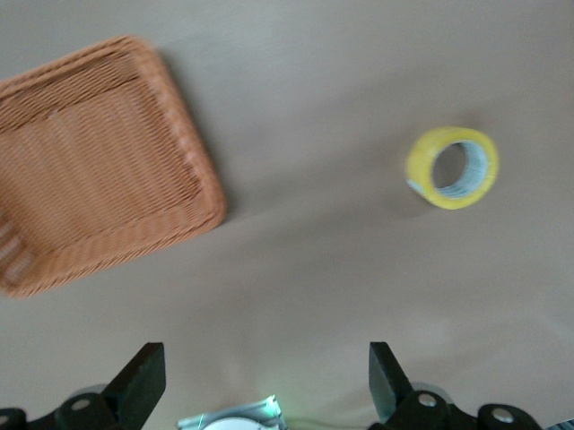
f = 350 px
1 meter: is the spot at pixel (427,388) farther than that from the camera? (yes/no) No.
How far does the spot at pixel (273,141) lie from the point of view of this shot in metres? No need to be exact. About 0.48 meters.
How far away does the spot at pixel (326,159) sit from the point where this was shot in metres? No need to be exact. About 0.50 meters.
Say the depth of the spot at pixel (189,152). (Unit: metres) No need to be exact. About 0.42 meters.
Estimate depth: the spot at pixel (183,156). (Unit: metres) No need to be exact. About 0.48 meters.
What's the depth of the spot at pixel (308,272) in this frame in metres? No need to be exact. About 0.56 meters.
